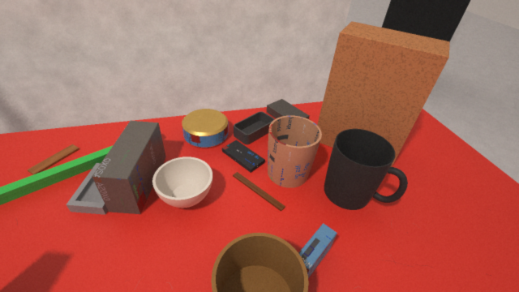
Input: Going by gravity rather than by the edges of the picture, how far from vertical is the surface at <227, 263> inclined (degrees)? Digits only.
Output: 1
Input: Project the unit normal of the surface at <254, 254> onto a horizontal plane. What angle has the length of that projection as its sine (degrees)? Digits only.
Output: 88
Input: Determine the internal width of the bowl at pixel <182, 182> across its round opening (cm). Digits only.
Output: 7.5
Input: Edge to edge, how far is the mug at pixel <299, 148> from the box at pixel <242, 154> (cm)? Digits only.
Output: 0.8
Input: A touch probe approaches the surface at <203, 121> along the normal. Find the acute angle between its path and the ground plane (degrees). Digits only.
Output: 90
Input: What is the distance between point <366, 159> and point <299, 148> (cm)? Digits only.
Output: 12.7
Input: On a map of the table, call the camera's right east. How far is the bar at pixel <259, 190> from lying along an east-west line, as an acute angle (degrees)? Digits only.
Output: 41
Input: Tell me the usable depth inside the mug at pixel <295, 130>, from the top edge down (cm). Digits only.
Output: 8.6
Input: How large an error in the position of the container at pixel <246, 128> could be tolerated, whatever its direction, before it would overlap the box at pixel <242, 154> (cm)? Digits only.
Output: 1.0
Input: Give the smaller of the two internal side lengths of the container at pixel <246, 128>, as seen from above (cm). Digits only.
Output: 3.8
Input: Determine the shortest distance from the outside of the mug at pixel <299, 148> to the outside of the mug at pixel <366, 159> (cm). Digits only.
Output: 2.0
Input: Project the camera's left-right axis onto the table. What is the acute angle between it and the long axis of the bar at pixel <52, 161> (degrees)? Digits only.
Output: 60
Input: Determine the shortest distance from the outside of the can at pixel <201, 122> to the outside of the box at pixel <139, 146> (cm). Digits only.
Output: 4.8
